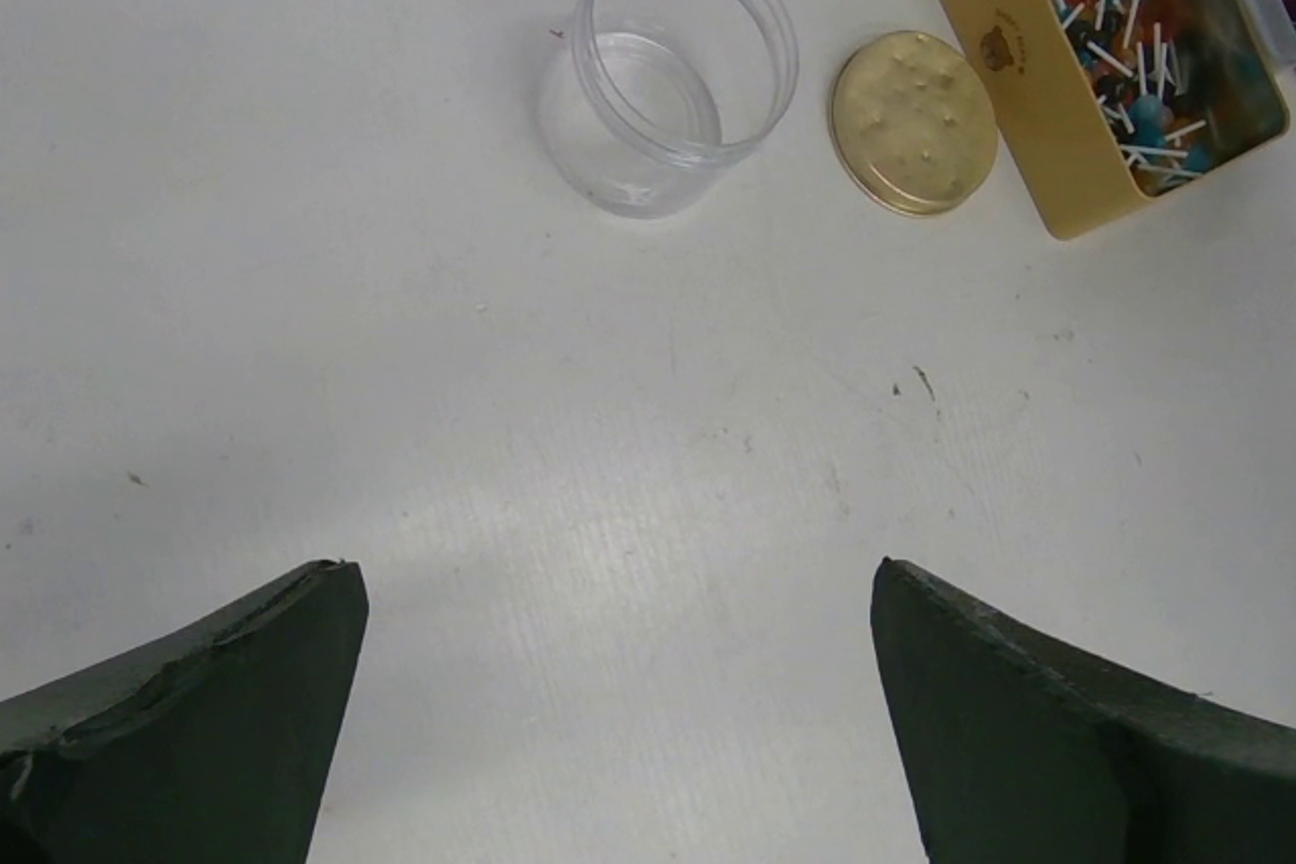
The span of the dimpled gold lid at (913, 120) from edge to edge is 82 millimeters.
